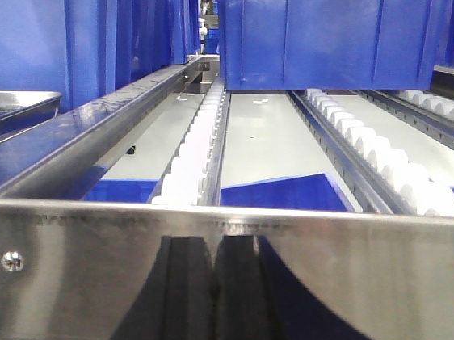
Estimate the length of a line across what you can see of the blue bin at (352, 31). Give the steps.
Actual span ≈ 33.1 cm
Endpoints: (221, 31), (439, 31)
Apparent span = 439 - 221 = 218 px
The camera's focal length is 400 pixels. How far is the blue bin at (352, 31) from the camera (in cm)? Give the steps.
Depth = focal length * actual span / apparent span = 400 * 33.1 / 218 = 60.7 cm
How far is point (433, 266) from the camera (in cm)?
15.4
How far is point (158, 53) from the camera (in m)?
0.770
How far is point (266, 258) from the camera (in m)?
0.099
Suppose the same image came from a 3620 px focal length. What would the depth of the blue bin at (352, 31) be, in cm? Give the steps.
Depth = focal length * actual span / apparent span = 3620 * 33.1 / 218 = 549.6 cm
